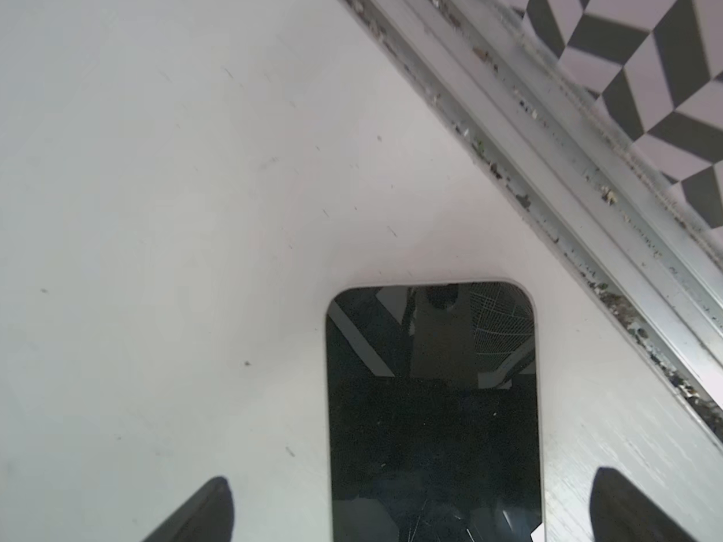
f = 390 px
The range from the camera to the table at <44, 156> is seventeen centimetres.
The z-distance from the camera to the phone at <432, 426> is thirteen centimetres.
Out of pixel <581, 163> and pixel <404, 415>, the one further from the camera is pixel <581, 163>.
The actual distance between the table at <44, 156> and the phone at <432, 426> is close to eighteen centimetres.
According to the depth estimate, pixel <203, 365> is fifteen centimetres from the camera.
